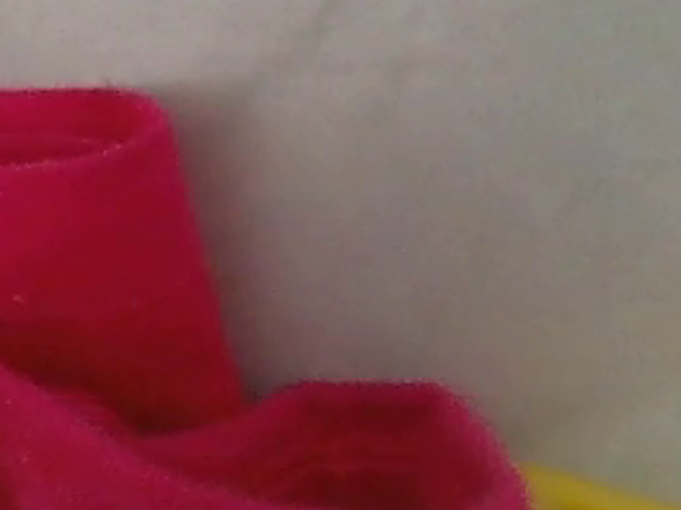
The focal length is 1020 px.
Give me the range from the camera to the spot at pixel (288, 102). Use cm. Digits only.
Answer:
9
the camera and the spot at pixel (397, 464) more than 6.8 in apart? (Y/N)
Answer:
N
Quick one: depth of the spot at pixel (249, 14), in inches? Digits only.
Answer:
4
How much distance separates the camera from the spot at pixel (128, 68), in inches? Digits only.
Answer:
4
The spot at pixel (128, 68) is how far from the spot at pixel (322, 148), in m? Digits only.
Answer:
0.02
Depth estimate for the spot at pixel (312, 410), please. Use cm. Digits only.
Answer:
10
